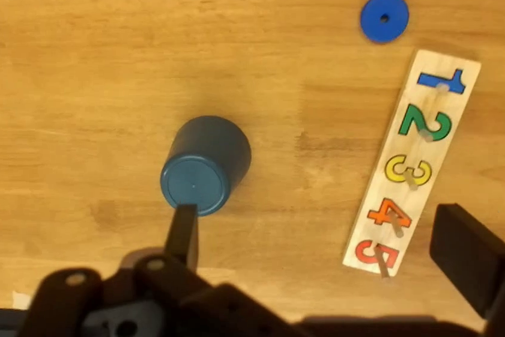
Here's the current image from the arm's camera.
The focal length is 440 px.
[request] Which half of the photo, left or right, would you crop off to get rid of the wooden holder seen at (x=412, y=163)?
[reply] right
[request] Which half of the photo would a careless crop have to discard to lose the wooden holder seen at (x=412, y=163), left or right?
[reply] right
